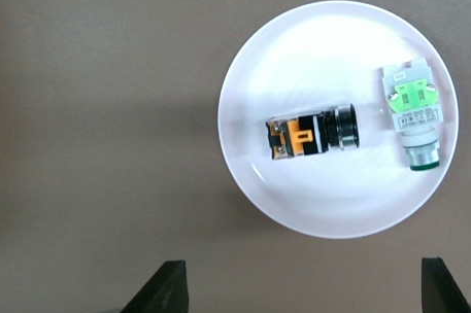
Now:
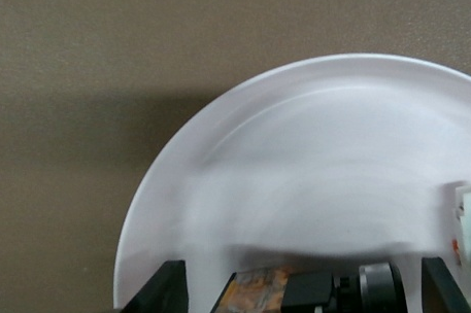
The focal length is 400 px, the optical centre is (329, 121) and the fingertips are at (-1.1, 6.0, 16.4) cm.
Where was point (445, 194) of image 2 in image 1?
[379, 72]
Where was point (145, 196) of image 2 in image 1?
[232, 74]
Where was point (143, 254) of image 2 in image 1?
[231, 102]
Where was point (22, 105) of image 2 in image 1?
[164, 35]
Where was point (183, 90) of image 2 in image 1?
[246, 23]
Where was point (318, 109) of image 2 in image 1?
[313, 30]
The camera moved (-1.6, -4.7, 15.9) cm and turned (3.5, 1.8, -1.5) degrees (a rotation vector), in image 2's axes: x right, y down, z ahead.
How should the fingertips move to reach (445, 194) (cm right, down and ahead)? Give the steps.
Match in image 1: (379, 72)
Lens distortion: small
Corrected for the turn = (379, 72) rotated by (-3.5, -1.8, 1.5) degrees = (367, 98)
Shift in y = 98 - 194 = -96 px
Pixels from centre = 98 - 121 = -23 px
Depth = (focal length * move down - pixels from centre * move ahead) / shift = (400 * (-4.7) - (-23) * 15.9) / (-96) = (-1880 - (-365.7)) / (-96) = -1514.3 / (-96) = 15.8 cm
Right of the camera = (x - centre x) * depth / focal length = (445 - 329) * 15.8 / 400 = 4.6 cm
Down from the camera = (y - centre y) * depth / focal length = (194 - 121) * 15.8 / 400 = 2.9 cm
From the fingertips = (right, down, depth) - fingertips = (4.6, 2.9, 15.8) - (-1.1, 6.0, 16.4) = (5.7, -3.1, -0.6) cm
Between the fingers? no
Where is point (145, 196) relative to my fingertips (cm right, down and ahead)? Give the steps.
Match in image 1: (232, 74)
Lens distortion: small
Corrected for the turn = (232, 74) rotated by (-3.5, -1.8, 1.5) degrees = (220, 96)
Shift in y = 96 - 196 = -100 px
Pixels from centre = 96 - 121 = -25 px
Depth = (focal length * move down - pixels from centre * move ahead) / shift = (400 * (-4.7) - (-25) * 15.9) / (-100) = (-1880 - (-397.5)) / (-100) = -1482.5 / (-100) = 14.8 cm
Right of the camera = (x - centre x) * depth / focal length = (145 - 329) * 14.8 / 400 = -6.8 cm
Down from the camera = (y - centre y) * depth / focal length = (196 - 121) * 14.8 / 400 = 2.8 cm
From the fingertips = (right, down, depth) - fingertips = (-6.8, 2.8, 14.8) - (-1.1, 6.0, 16.4) = (-5.7, -3.2, -1.6) cm
Between the fingers? no
